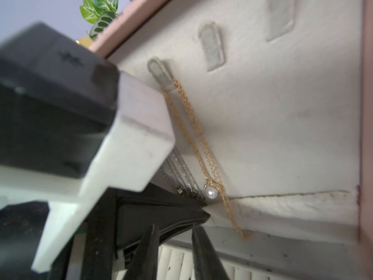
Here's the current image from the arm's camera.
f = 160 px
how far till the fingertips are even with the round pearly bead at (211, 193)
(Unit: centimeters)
Around 4.4 centimeters to go.

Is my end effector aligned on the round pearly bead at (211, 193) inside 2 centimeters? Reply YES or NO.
NO

